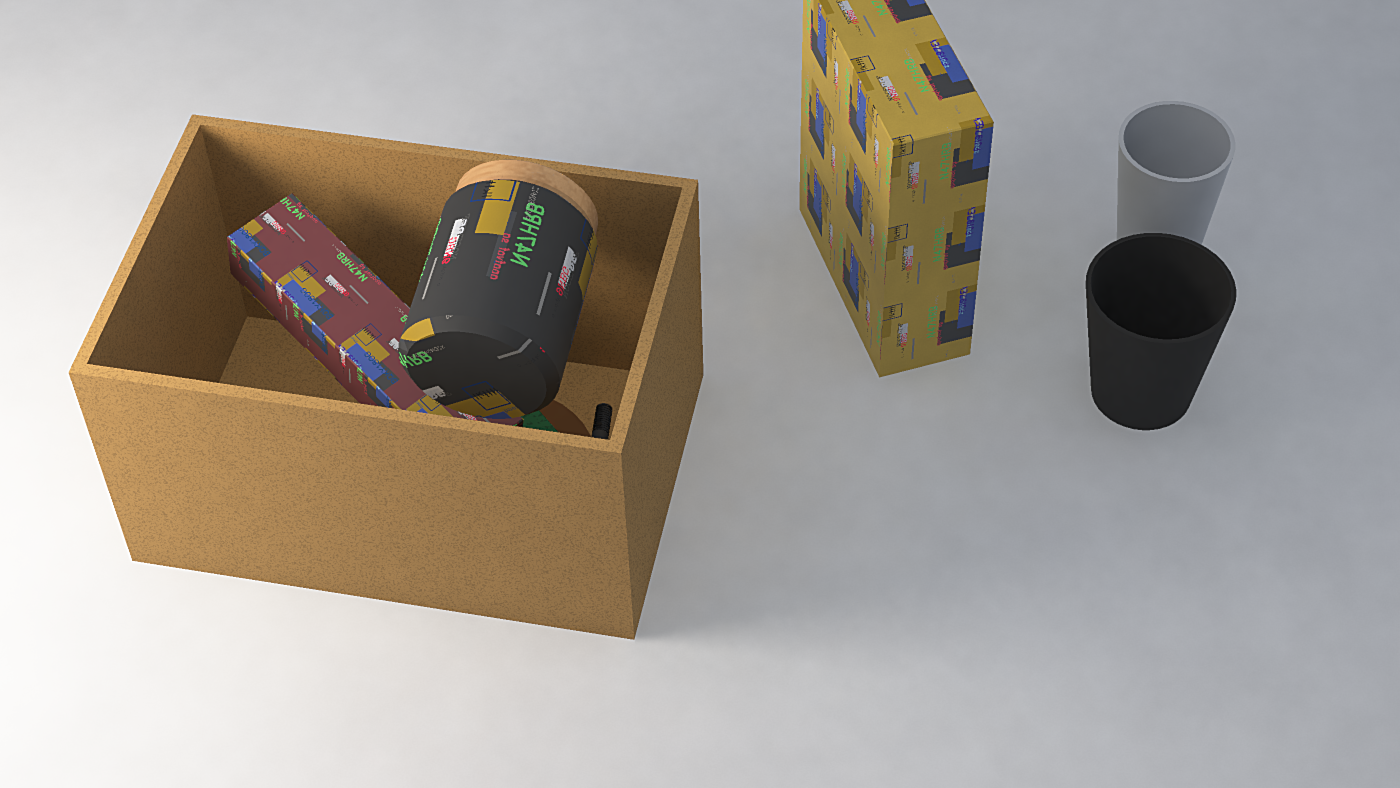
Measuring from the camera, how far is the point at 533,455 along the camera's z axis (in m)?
1.26

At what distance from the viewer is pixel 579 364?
1498mm

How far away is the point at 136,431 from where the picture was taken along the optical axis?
1.31 metres

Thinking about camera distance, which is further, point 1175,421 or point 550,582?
point 1175,421

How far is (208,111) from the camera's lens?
5.427ft

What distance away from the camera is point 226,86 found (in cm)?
167.0

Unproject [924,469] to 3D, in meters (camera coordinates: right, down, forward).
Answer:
(0.134, 0.045, 1.444)

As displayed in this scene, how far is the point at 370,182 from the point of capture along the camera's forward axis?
141.0 cm

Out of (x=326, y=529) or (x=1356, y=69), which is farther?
(x=1356, y=69)

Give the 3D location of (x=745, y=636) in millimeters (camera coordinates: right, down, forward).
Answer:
(26, 137, 1370)

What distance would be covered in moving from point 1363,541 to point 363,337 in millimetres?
587

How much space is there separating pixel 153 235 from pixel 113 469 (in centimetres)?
13.2

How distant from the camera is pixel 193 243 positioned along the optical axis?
1.42 m

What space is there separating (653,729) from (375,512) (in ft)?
0.64

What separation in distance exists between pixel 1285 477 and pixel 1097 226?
0.741 feet

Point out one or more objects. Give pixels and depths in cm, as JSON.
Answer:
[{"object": "cup", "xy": [1172, 154], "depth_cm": 151.5}]

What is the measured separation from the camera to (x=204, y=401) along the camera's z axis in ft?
4.19

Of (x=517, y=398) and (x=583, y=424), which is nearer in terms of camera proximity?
(x=517, y=398)
